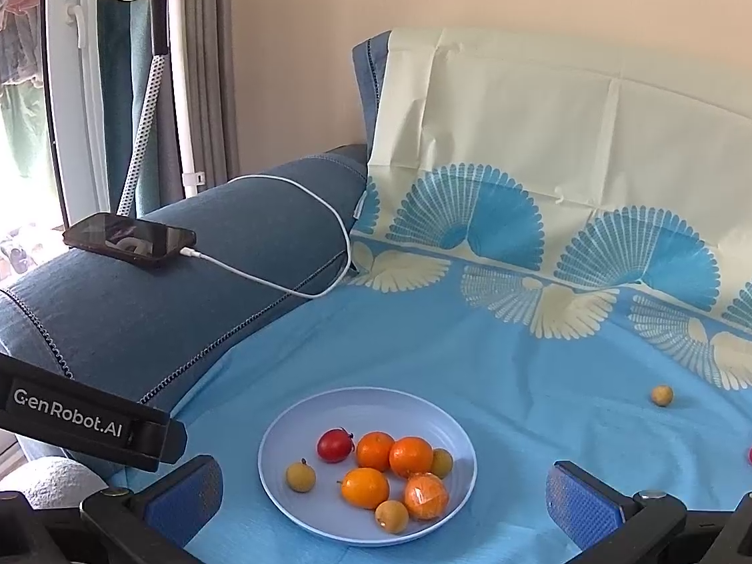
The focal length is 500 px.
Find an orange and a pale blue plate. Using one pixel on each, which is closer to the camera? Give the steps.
Orange: at (410, 456), depth ≈ 42.1 cm
Pale blue plate: at (362, 411), depth ≈ 51.2 cm
Comparison: 42.1 < 51.2
Closer: orange
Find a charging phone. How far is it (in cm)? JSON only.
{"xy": [140, 242], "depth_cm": 48.5}
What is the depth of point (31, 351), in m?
0.355
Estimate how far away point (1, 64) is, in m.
1.209
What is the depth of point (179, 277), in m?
0.497
